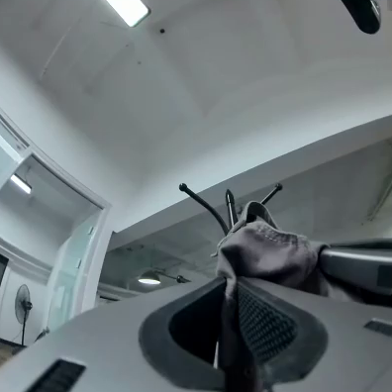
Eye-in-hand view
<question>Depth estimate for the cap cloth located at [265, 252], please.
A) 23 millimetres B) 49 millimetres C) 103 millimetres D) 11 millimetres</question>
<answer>C)</answer>
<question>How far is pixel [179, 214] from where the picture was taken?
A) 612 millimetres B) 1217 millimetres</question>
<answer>B)</answer>
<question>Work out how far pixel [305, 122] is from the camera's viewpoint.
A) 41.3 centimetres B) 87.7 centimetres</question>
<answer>B)</answer>
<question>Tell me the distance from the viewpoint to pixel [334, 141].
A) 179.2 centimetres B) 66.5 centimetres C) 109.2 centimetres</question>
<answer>B)</answer>
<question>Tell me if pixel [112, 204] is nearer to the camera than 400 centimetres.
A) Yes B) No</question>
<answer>A)</answer>
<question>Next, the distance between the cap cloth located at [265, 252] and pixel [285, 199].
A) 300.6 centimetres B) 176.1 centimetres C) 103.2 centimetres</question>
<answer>A)</answer>
